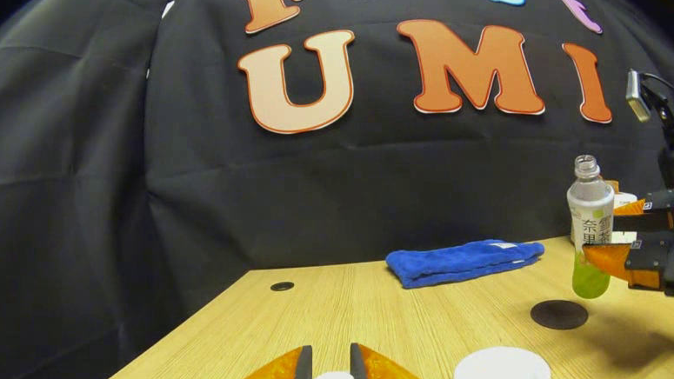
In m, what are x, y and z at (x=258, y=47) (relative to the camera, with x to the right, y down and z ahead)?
(-0.221, -0.491, 0.708)

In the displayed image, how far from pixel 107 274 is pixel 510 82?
1.129m

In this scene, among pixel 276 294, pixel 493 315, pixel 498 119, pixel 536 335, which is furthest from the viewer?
pixel 498 119

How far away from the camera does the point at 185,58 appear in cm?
69.6

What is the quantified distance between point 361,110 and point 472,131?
0.290 metres

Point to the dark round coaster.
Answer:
(559,315)

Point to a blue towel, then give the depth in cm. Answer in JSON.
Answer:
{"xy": [461, 260], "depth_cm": 55.1}

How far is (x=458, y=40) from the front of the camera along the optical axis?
0.611 meters

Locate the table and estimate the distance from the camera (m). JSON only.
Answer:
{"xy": [378, 314], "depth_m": 0.424}

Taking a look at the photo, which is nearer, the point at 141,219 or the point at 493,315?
the point at 493,315

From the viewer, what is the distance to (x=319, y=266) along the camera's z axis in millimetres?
734

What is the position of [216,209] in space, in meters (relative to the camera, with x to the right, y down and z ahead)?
(-0.331, 0.053, 0.719)

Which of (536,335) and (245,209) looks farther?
(245,209)

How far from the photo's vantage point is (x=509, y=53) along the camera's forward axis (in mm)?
585

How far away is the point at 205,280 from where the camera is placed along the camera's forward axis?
2.298 feet

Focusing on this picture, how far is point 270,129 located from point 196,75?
328mm

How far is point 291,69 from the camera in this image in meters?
0.702

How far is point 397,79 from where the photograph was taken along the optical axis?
26.09 inches

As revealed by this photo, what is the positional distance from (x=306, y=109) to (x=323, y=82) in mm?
96

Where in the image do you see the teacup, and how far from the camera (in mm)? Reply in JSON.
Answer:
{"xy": [500, 372], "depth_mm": 150}

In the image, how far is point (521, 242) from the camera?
2.152 ft

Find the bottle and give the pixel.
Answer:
(589, 227)
